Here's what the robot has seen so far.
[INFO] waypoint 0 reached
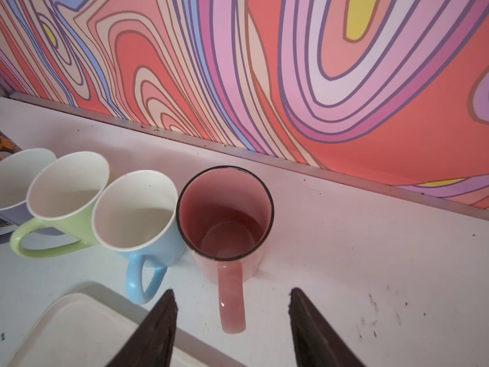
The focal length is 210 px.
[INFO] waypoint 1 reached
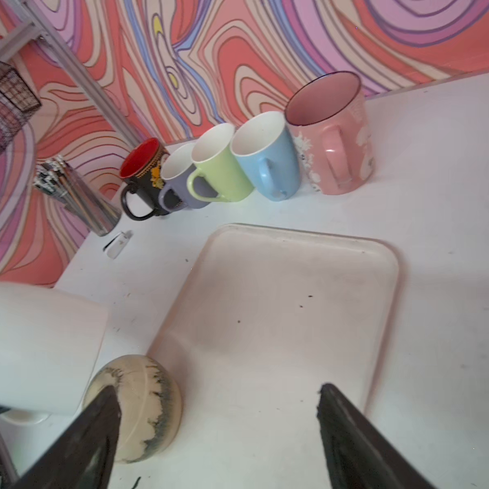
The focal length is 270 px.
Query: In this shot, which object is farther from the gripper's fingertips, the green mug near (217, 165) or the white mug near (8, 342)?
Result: green mug
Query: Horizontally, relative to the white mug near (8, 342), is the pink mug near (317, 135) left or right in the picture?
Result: right
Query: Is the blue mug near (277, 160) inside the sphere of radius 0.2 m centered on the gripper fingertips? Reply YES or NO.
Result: NO.
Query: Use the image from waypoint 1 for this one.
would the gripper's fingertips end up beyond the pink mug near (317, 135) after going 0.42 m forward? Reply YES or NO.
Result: YES.
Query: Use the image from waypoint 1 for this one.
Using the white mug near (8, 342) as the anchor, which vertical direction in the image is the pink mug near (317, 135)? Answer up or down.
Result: up
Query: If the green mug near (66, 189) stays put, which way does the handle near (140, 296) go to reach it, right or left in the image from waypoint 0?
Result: left
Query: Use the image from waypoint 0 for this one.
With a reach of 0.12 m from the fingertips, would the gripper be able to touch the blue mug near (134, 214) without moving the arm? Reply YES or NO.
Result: NO.
